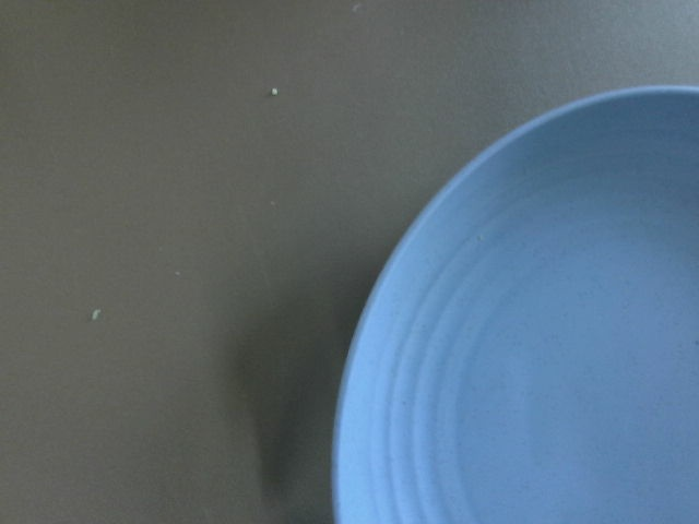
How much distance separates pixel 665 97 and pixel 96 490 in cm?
21.7

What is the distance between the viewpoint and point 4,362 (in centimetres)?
15.5

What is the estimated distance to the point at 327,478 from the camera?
0.556 ft

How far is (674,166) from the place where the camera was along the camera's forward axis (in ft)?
0.578

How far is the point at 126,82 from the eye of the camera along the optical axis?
6.45 inches

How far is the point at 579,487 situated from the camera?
0.579ft

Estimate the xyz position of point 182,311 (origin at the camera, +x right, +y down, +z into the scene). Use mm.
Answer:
(-54, 15, 164)

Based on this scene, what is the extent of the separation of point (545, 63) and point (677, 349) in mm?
115

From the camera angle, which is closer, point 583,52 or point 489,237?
point 489,237

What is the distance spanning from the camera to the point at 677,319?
0.605ft

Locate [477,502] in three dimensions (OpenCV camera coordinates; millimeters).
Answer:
(43, 80, 171)

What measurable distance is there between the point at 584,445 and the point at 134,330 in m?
0.157

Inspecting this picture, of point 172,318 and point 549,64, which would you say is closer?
point 172,318

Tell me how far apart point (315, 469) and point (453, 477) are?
46 mm

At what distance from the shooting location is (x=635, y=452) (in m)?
0.180

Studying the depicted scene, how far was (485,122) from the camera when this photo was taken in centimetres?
18.2

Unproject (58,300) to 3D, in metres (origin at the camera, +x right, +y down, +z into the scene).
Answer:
(-0.091, 0.011, 0.158)

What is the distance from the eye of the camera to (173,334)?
163mm

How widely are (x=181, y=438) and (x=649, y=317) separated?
6.58 inches

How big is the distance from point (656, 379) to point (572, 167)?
0.083 metres
